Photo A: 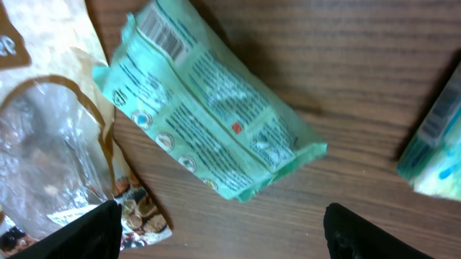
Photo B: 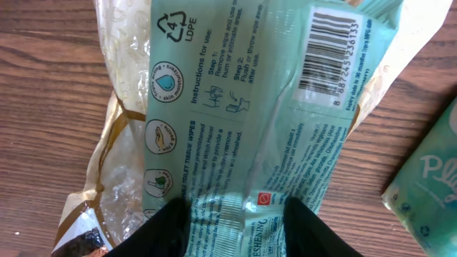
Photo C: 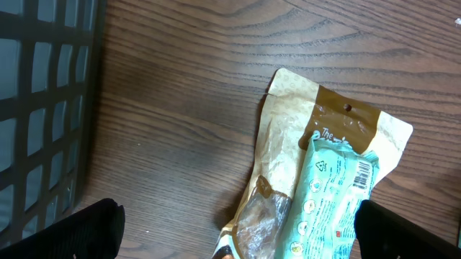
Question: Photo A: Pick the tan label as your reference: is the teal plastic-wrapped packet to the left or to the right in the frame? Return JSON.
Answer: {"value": "right"}

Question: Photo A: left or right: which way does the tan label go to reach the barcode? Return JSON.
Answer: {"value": "right"}

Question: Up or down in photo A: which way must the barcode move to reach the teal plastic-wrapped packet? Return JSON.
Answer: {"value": "down"}

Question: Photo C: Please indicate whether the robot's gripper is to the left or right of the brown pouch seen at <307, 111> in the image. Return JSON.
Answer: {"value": "left"}

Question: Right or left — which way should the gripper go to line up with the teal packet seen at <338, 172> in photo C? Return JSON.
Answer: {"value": "right"}

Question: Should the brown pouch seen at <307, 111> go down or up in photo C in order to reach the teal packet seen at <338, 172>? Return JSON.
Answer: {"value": "down"}

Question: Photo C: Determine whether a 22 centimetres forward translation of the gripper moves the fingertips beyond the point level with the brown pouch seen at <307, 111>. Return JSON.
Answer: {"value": true}

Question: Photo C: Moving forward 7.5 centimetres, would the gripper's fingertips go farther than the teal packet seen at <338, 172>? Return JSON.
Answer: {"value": false}

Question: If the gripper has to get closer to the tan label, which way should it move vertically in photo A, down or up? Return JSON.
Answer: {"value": "up"}

